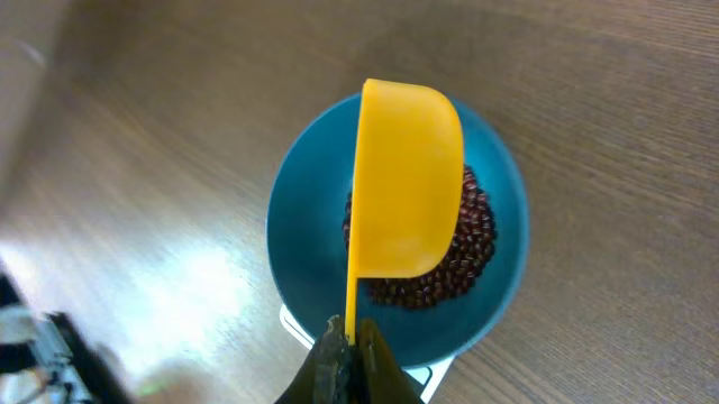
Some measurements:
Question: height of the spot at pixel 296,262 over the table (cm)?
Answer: It's 8.5 centimetres up.

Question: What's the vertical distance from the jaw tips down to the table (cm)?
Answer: The tips are 21.6 centimetres up.

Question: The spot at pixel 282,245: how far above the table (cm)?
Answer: It's 9.3 centimetres up.

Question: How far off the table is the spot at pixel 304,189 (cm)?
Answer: It's 7.9 centimetres up.

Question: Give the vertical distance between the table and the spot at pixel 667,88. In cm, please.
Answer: It's 0.0 centimetres up.

